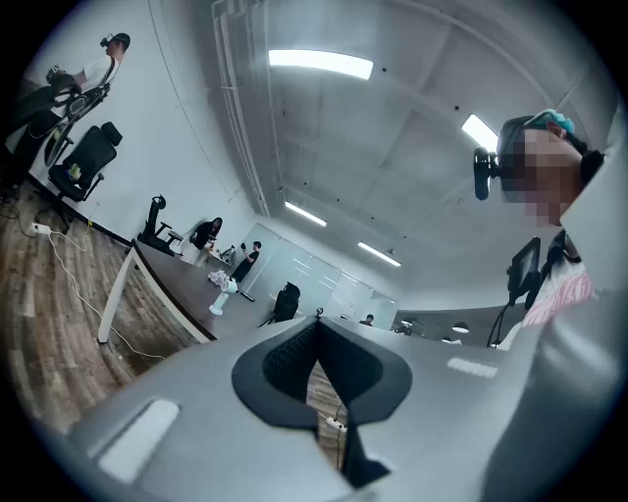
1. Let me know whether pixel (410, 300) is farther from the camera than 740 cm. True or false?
False.
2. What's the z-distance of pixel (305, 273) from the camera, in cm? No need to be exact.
433
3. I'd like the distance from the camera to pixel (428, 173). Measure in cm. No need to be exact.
218
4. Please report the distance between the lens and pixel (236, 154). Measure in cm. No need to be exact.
280
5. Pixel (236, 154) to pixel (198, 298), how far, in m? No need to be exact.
3.44
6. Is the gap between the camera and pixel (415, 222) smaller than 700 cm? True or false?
True.
